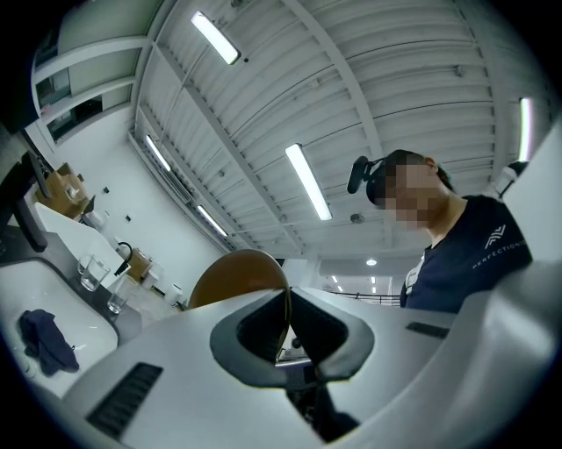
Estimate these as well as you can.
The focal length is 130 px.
Query: is pixel column 245, row 182 further away than 3.5m from cam
Reply YES or NO.
Result: NO.
Query: Is pixel column 290, row 120 farther from the camera than pixel column 295, row 242, or is it the other way around? Use a full sentence.
Result: Between pixel column 290, row 120 and pixel column 295, row 242, the object deeper in the scene is pixel column 295, row 242.
Query: does the camera sit more than 3m from pixel column 221, row 249
Reply YES or NO.
Result: YES.
